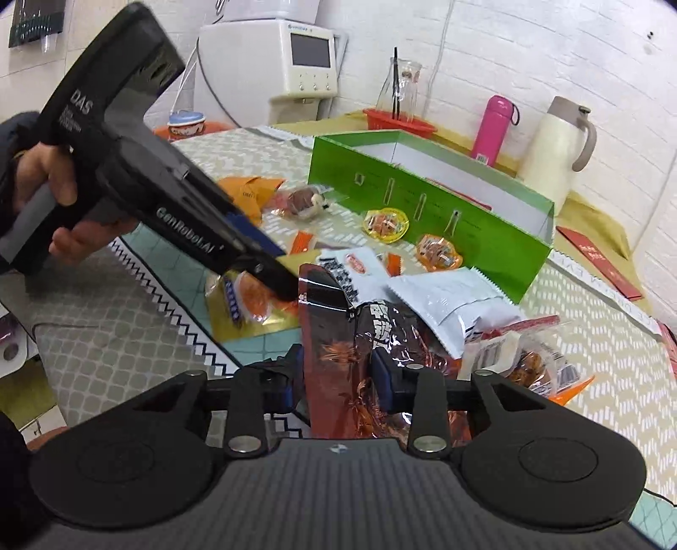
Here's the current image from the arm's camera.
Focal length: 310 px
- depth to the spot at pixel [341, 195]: 35.1 cm
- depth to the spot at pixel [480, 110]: 66.0 cm
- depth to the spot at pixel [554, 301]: 29.1 cm
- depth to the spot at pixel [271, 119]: 77.7 cm
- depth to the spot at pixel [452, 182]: 45.9 cm
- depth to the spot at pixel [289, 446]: 5.5 cm
